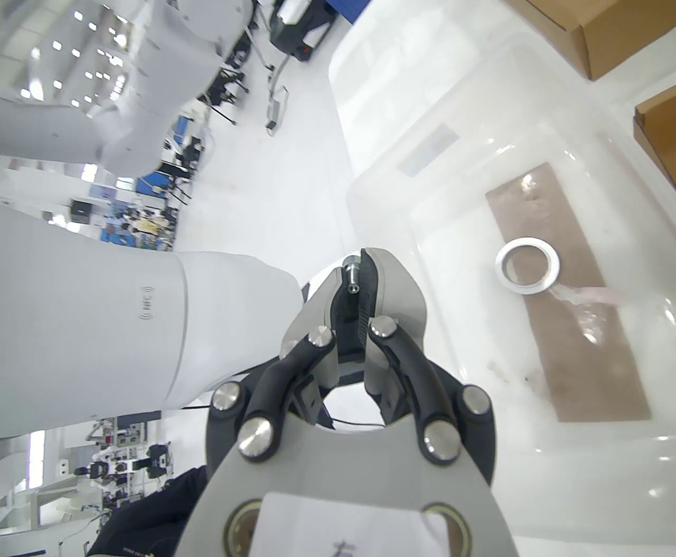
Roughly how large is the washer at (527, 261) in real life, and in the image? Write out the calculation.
Physical size ≈ 5.0 cm
Edge pixels: (527, 237), (527, 294)
Size in the image = 294 - 237 = 57 px
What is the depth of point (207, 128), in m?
3.344
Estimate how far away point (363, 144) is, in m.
0.405
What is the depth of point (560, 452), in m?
0.194
